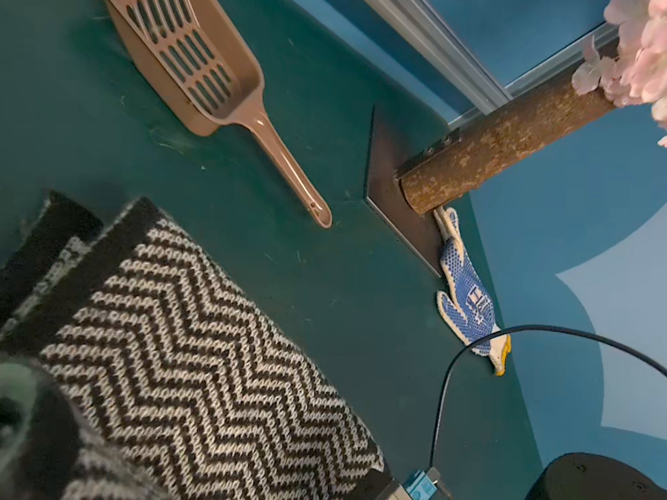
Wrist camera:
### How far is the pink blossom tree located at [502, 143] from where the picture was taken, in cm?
43.3 cm.

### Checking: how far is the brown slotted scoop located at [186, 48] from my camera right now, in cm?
29.5 cm.

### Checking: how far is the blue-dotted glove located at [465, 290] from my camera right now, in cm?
52.8 cm.

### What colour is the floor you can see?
Dark green

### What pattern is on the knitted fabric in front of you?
Black and white zigzags

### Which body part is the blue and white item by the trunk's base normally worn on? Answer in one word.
Hand

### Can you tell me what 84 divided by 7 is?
It's 12

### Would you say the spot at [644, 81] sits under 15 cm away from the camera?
No.

